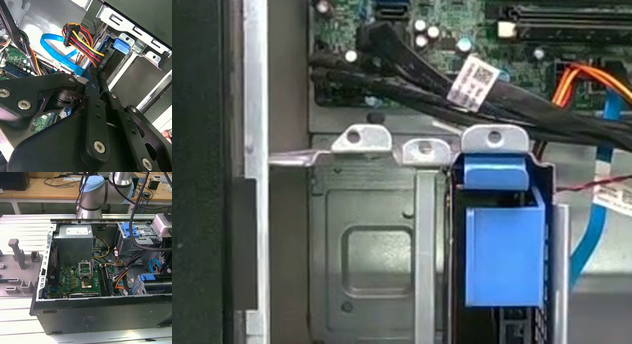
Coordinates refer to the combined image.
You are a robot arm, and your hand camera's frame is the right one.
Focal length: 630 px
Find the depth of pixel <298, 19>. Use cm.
Around 28.3 centimeters.

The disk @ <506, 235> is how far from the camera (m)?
Around 0.164 meters.

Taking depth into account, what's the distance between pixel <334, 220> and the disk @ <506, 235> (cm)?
Around 17.2 centimeters.

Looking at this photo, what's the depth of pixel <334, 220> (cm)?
Around 32.5 centimeters.

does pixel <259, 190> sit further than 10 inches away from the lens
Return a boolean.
False

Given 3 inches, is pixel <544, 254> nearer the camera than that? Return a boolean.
False

